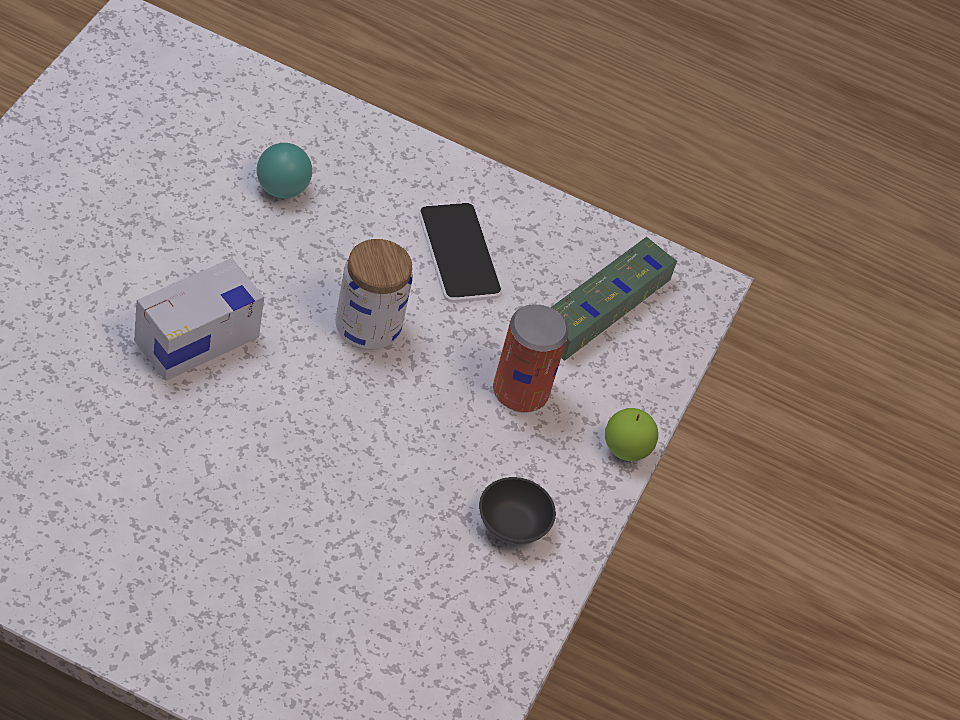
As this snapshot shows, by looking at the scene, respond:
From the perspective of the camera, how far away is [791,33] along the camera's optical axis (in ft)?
13.144

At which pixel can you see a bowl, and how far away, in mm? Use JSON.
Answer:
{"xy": [517, 510], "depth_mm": 2364}

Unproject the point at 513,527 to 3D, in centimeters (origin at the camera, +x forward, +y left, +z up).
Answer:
(234.9, -3.7, -18.3)

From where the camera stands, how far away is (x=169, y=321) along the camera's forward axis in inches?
92.83

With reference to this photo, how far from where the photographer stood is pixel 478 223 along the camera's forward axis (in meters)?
2.611

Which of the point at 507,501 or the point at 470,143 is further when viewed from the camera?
the point at 470,143

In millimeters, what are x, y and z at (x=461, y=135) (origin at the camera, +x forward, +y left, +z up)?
(3704, 32, 386)

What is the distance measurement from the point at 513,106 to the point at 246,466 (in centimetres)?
155.9

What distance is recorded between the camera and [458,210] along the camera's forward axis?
2.618m

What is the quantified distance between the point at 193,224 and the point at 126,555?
469mm

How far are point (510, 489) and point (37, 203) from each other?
66.1 cm

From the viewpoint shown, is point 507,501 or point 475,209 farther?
point 475,209

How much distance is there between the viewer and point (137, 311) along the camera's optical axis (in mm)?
2381

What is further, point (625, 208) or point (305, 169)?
point (625, 208)

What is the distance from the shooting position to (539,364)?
238.0 centimetres

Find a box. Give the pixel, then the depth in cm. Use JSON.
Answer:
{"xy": [198, 318], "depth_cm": 236.7}

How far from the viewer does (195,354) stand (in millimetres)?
2397

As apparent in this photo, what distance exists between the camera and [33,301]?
2438 millimetres

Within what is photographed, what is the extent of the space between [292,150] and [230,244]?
13.4cm
